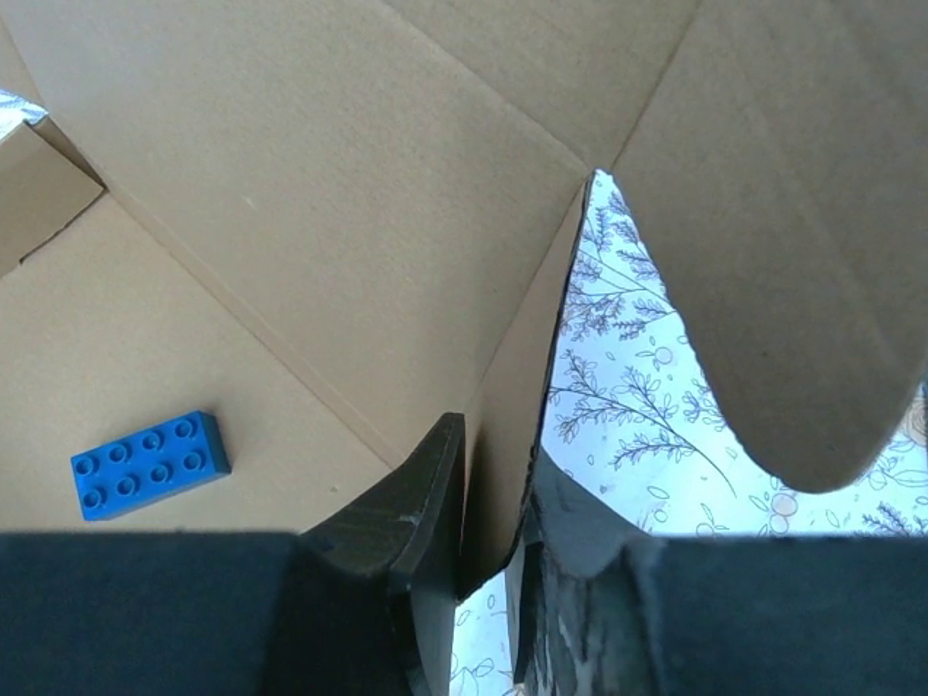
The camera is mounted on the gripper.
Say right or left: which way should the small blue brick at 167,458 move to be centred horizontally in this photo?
right
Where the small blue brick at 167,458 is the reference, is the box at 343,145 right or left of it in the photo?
right
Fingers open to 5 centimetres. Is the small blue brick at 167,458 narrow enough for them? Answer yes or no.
yes
